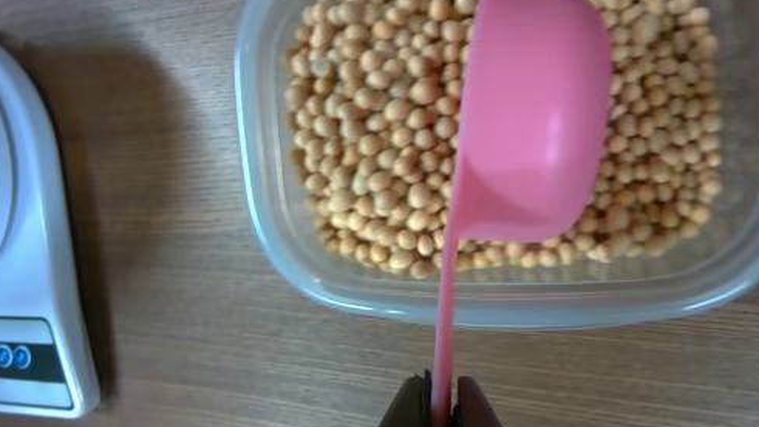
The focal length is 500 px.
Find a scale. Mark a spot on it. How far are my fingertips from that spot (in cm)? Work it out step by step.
Where the fingertips would meet: pixel (440, 401), depth ~ 9.5 cm
Scale: pixel (22, 359), depth ~ 27.3 cm
Forward = object depth - fingertip depth = 27.3 - 9.5 = 17.8 cm
Right of the fingertips ~ -23.1 cm
Down from the fingertips ~ 4.4 cm
Distance = sqrt(forward**2 + right**2 + down**2) = sqrt(17.8**2 + (-23.1)**2 + 4.4**2) = 29.5 cm
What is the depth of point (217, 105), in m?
0.243
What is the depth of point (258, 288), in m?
0.249
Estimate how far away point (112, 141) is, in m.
0.263
